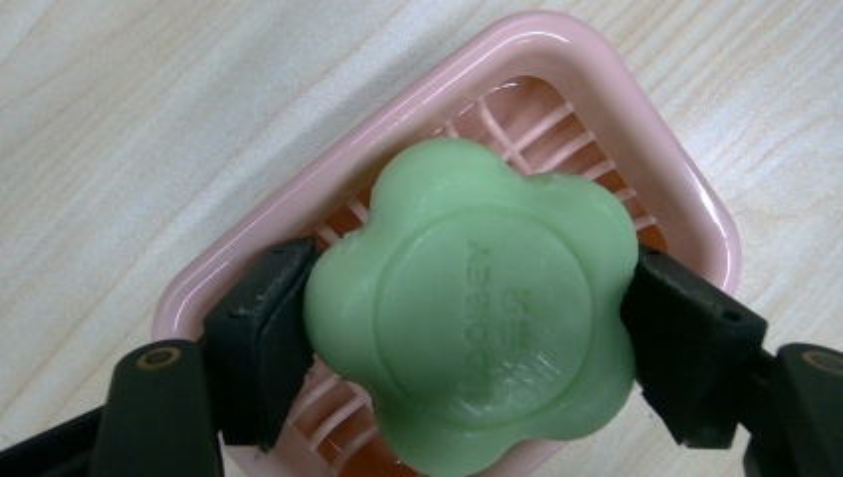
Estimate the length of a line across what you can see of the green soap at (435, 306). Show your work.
True span ≈ 5.2 cm
Edge pixels: (305, 304), (617, 310)
Apparent span = √((617 - 305)² + (310 - 304)²) = 312 px
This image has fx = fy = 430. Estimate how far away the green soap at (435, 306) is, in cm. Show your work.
Distance = focal length · true span / apparent span = 430 · 5.2 / 312 = 7.2 cm
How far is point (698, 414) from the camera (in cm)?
6.8
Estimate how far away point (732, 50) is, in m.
0.13
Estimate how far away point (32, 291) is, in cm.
12.1
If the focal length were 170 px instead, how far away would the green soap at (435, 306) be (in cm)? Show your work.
Distance = focal length · true span / apparent span = 170 · 5.2 / 312 = 2.8 cm
